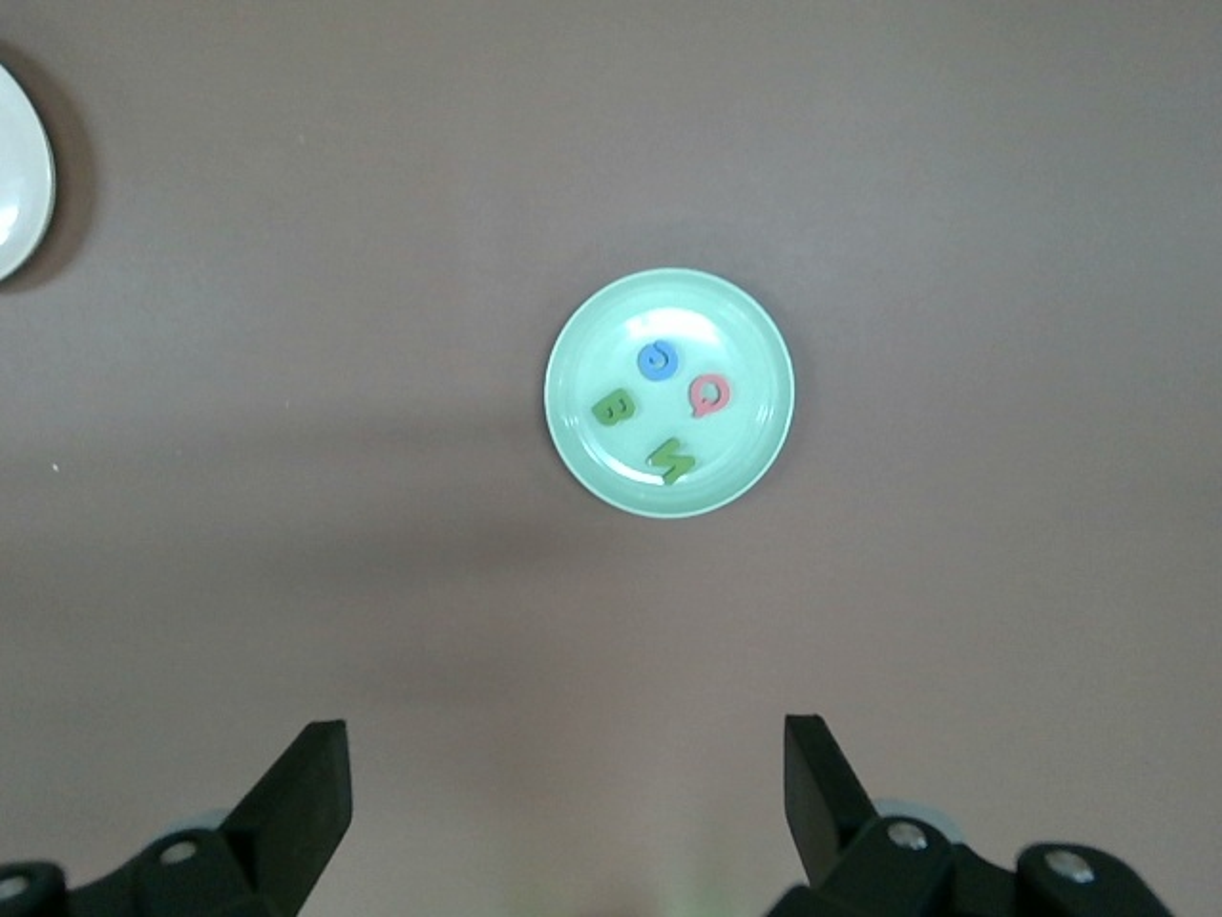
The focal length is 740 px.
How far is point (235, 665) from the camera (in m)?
0.661
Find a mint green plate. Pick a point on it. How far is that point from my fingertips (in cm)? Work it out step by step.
Where the fingertips would meet: at (566, 730), depth ≈ 16.4 cm
Mint green plate: at (669, 386), depth ≈ 60.7 cm
Forward = object depth - fingertip depth = 60.7 - 16.4 = 44.3 cm
Right of the fingertips ≈ 5.5 cm
Down from the fingertips ≈ -12.1 cm
Total distance = √(forward² + right² + down²) = √(44.3² + 5.5² + (-12.1)²) = 46.3 cm
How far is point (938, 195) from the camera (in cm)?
57.9
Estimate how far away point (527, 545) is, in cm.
63.6
